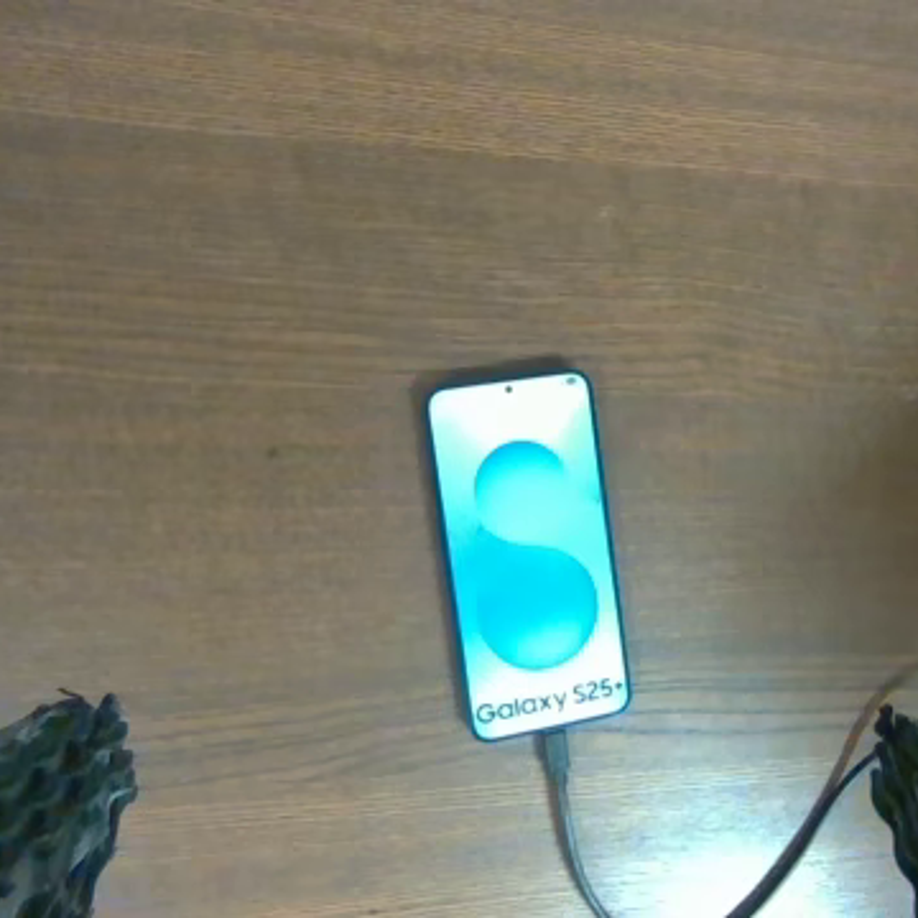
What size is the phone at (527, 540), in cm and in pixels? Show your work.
True size: about 15.7 cm
Edges: (505, 378), (553, 726)
Apparent size = sqrt((553 - 505)^2 + (726 - 378)^2) = 351 px
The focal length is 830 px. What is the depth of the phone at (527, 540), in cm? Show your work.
Distance = focal length * true size / apparent size = 830 * 15.7 / 351 = 37.1 cm
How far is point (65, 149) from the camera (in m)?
0.329
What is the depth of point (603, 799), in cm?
38.7
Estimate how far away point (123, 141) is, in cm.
33.4
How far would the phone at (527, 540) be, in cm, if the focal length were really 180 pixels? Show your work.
Distance = focal length * true size / apparent size = 180 * 15.7 / 351 = 8.1 cm
